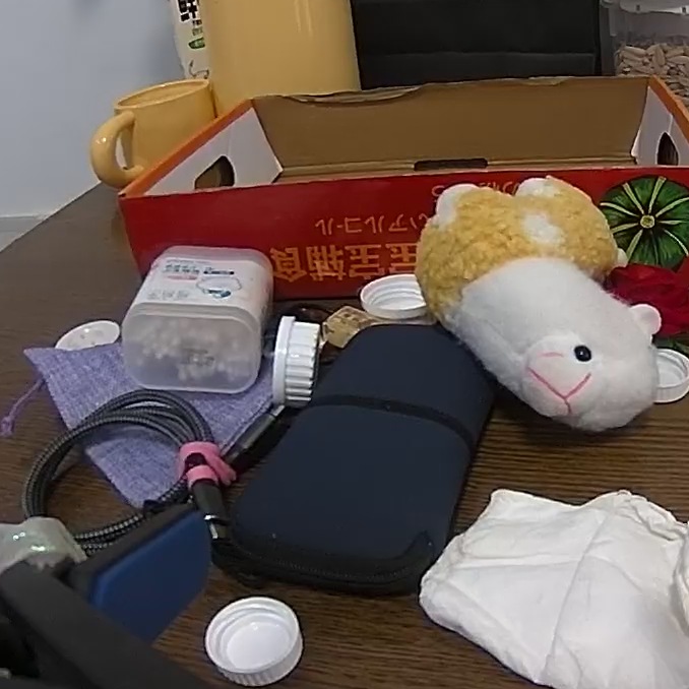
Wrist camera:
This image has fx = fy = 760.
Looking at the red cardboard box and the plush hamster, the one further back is the red cardboard box.
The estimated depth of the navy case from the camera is 9.5 inches.
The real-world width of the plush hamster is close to 4.7 inches.
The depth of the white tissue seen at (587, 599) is 8.6 inches.
